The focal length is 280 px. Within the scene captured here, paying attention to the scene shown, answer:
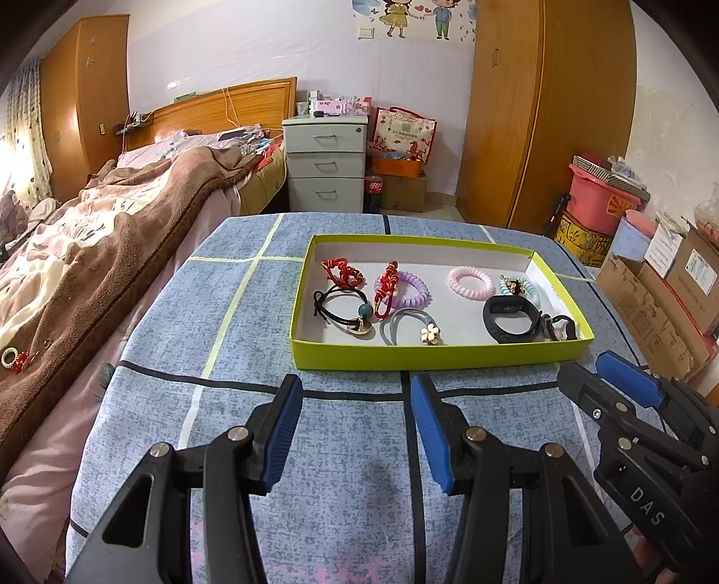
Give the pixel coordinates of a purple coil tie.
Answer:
[411,289]

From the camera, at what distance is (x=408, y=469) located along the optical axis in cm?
15.2

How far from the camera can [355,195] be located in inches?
51.63

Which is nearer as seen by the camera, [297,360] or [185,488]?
[185,488]

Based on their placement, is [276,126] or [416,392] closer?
[416,392]

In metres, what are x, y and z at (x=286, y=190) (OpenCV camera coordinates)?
(-0.355, -0.613, 1.296)

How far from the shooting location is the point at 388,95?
127.0 centimetres

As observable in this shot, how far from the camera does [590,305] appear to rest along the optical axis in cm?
27.0

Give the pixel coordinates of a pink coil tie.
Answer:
(470, 283)

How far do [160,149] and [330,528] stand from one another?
1.94 m

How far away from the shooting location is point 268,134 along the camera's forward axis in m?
1.31

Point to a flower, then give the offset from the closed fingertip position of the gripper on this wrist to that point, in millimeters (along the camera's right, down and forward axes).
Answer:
(409, 325), offset (48, -21, 109)

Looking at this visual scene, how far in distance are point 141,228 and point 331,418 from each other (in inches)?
25.88

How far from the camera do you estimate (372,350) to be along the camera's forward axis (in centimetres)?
18.5

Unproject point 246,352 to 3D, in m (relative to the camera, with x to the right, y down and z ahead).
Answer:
(-0.089, 0.035, 0.211)

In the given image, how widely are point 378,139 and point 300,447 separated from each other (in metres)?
1.59

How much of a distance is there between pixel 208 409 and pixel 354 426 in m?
0.11

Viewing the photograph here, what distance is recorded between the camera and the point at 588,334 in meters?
0.20

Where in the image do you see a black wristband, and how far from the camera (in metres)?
(512, 319), 0.247 metres

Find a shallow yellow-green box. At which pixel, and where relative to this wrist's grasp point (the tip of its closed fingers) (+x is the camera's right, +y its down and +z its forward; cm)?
(432, 355), offset (5.5, -0.2, 5.9)

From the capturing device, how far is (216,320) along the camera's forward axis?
0.23m

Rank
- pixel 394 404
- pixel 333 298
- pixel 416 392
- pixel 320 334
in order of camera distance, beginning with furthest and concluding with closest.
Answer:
pixel 333 298 → pixel 320 334 → pixel 394 404 → pixel 416 392

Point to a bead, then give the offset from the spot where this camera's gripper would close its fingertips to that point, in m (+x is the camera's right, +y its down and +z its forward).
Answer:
[342,307], offset (-0.012, -0.036, 0.122)
